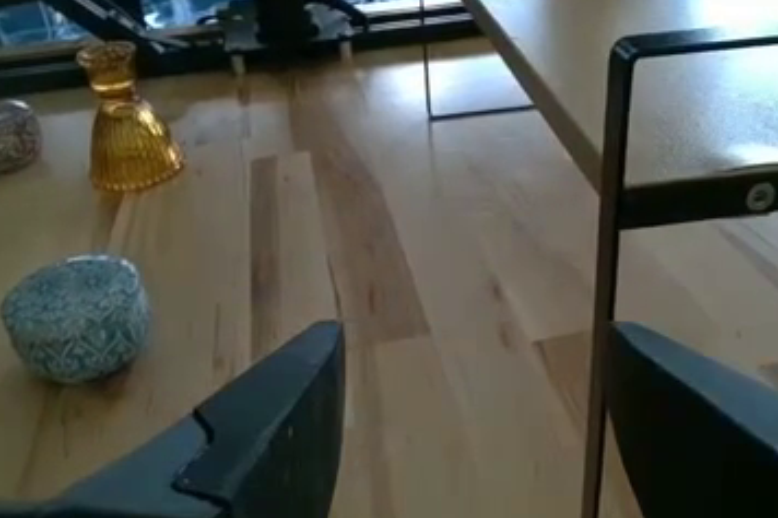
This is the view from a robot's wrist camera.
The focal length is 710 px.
What direction, left or right, puts the gripper in line with the squat round blue patterned holder at pixel x=73, y=313?

left

Tell me whether the jaws would still fall short of the squat round blue patterned holder at pixel x=73, y=313 once pushed 16 in along their axis. Write 1 for yes and 0 for no.

0

